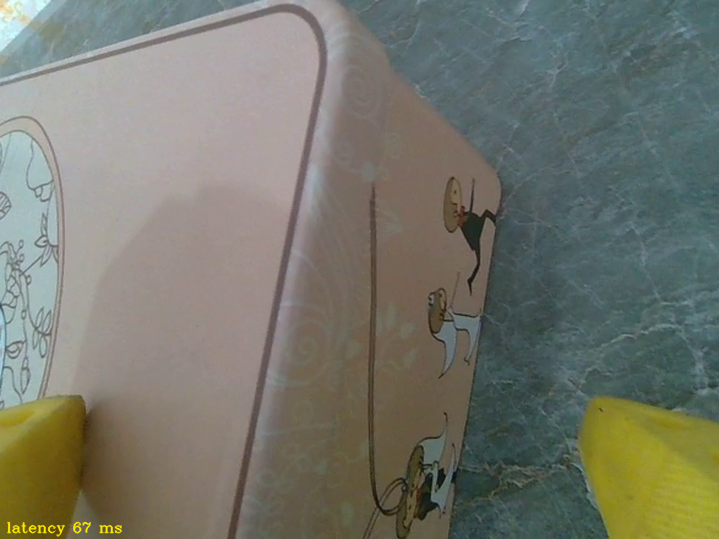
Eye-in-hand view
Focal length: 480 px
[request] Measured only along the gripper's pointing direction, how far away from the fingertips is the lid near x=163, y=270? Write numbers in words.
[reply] Nine millimetres
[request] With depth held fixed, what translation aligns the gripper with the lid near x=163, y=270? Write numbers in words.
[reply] Left by thirty-three millimetres, up by twenty-nine millimetres
